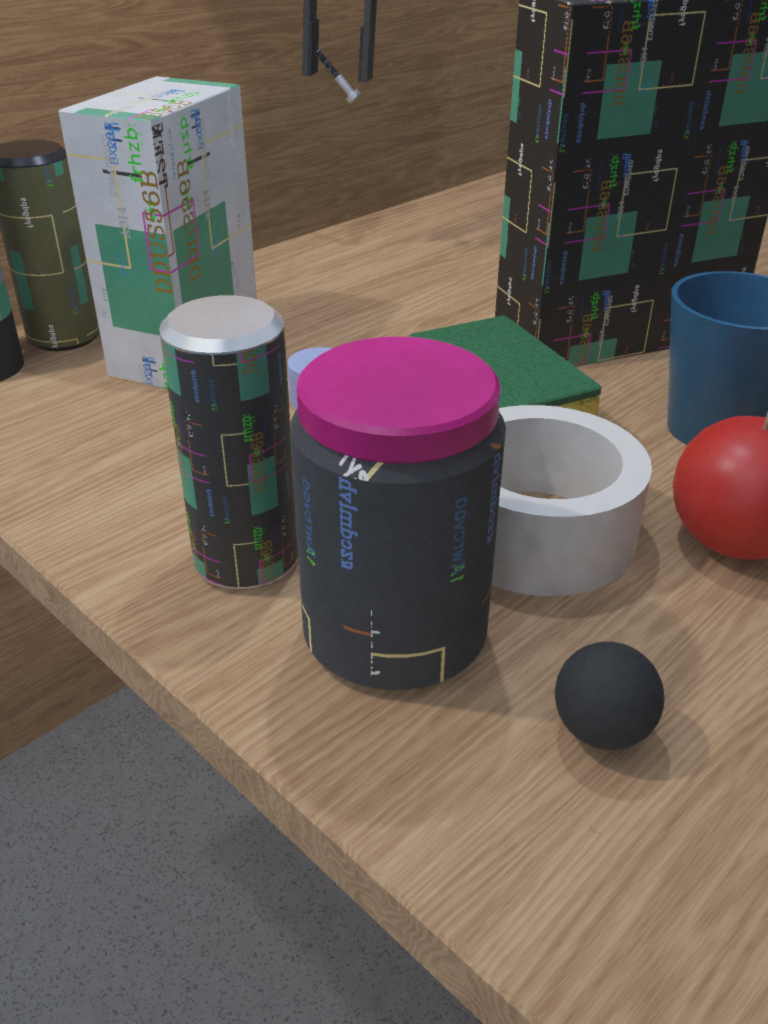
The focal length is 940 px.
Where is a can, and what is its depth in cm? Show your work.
Location: (45, 246)
Opposite edges: (23, 140), (63, 350)
Apparent size = √((63 − 23)² + (350 − 140)²) = 214 px
Physical size ≈ 13.9 cm
Depth = focal length × physical size / apparent size = 940 × 13.9 / 214 = 61.1 cm
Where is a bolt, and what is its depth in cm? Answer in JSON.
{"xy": [338, 77], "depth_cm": 71.5}
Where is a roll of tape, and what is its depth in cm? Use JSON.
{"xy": [574, 527], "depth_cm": 43.6}
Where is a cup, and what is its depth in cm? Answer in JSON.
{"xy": [717, 351], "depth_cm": 52.3}
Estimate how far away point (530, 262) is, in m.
0.618
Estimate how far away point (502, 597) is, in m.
0.459
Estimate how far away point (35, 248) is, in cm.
62.6
